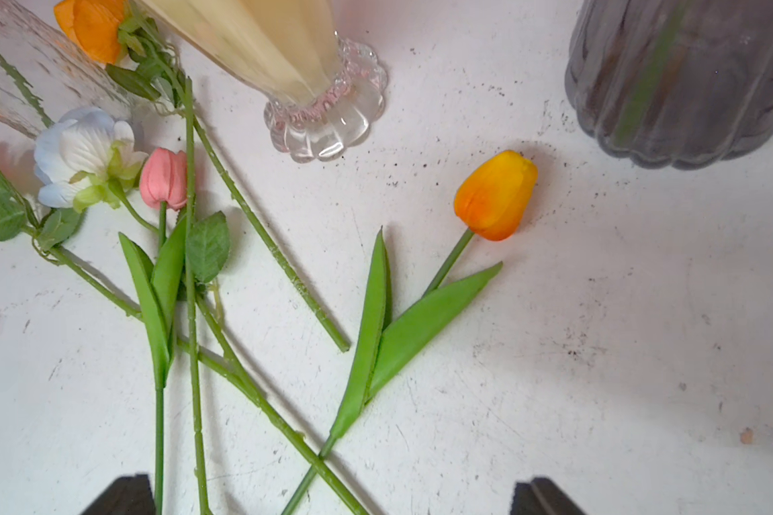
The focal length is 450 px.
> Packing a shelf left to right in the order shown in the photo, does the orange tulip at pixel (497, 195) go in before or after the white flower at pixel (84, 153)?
after
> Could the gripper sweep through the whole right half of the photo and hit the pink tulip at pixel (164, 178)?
no
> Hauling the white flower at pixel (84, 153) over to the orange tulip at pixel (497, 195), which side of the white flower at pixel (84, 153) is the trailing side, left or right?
left
